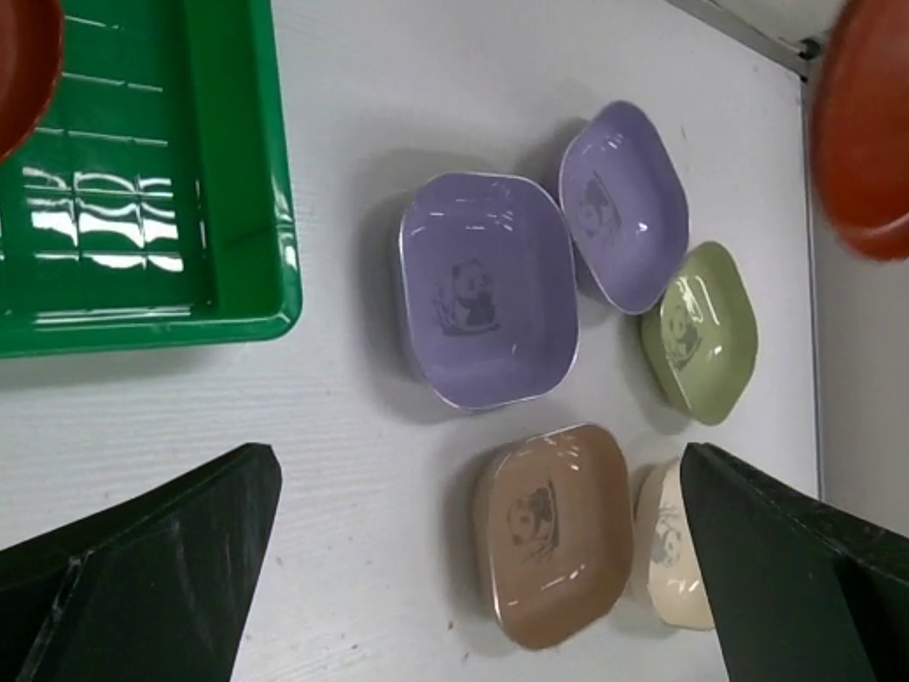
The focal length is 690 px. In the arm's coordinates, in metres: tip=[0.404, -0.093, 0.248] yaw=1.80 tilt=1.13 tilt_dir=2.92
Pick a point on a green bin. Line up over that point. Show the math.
Green bin: at (149, 146)
Where the gripper would land: (159, 443)
Error right in the image: about -0.010 m
Error up in the image: about 0.140 m
Image right, in the arm's axes = (cos(yaw), sin(yaw)) = (cos(1.80), sin(1.80)) = (-0.227, 0.974)
Image up, in the arm's axes = (-sin(yaw), cos(yaw)) = (-0.974, -0.227)
Move = error right * image right + error up * image up = -0.010 * (-0.227, 0.974) + 0.140 * (-0.974, -0.227) = (-0.134, -0.042) m
Goal = tip + move = (0.404, -0.093) + (-0.134, -0.042) = (0.270, -0.135) m
Length of the move = sqrt((-0.134)^2 + (-0.042)^2) = 0.140 m
Already lined up (within 0.02 m)? 0.140 >= 0.02, so no
